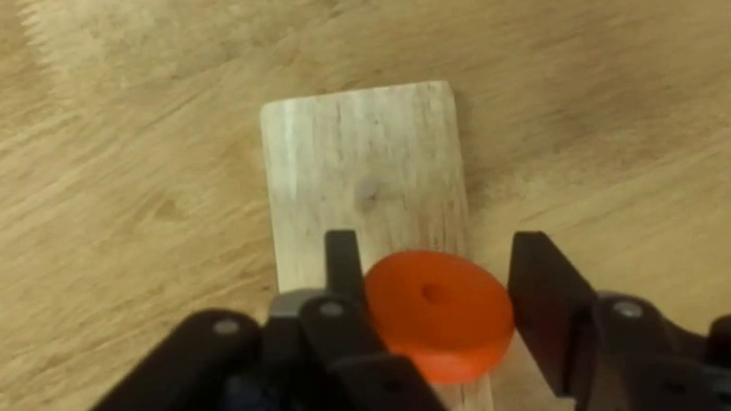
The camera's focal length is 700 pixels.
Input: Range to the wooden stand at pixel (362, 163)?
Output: about 195 millimetres
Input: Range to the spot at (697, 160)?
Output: about 211 millimetres
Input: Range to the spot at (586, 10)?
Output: about 211 millimetres
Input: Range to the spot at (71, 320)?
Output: about 199 millimetres
